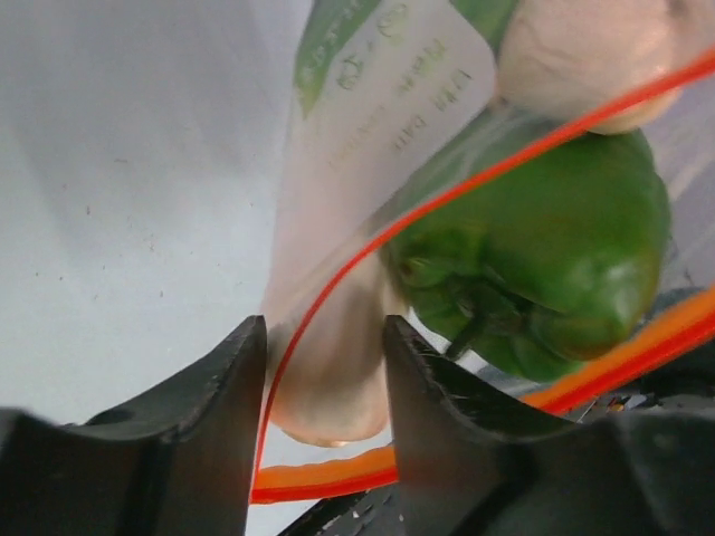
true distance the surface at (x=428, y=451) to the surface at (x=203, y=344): 23.3 cm
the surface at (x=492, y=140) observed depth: 12.3 cm
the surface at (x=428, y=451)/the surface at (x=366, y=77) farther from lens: the surface at (x=366, y=77)
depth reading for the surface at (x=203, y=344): 28.5 cm
